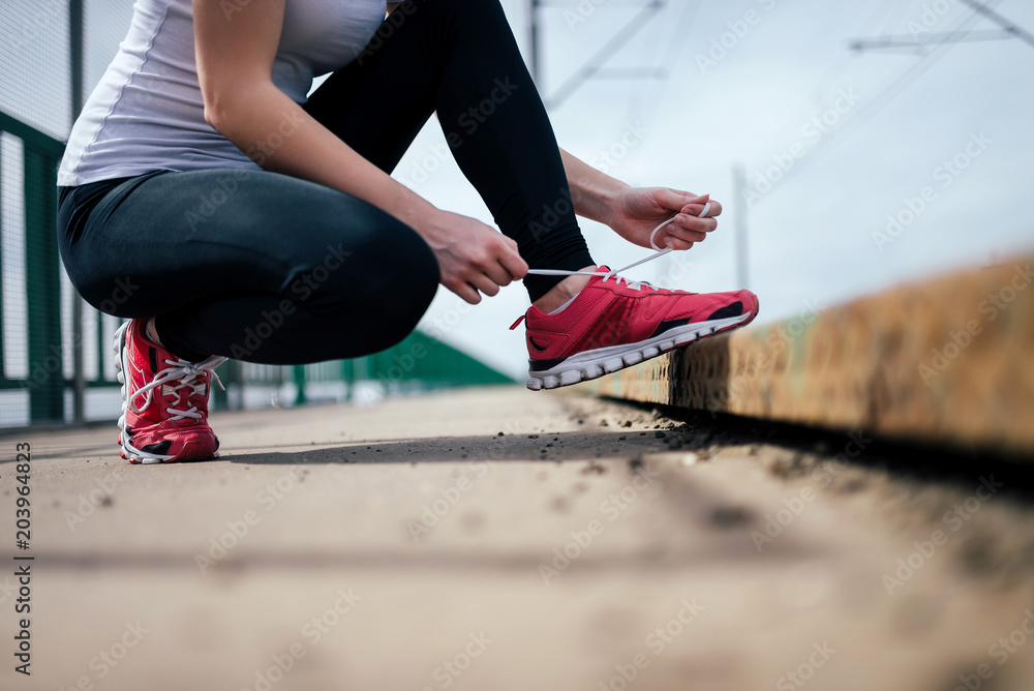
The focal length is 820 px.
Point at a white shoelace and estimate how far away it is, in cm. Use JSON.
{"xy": [632, 266], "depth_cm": 93.0}
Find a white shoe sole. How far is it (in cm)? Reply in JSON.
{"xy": [625, 354], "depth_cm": 90.6}
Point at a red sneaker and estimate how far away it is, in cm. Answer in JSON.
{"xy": [624, 328], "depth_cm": 91.0}
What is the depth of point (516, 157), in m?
0.94
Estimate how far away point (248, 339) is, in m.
0.86
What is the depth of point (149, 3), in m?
0.86
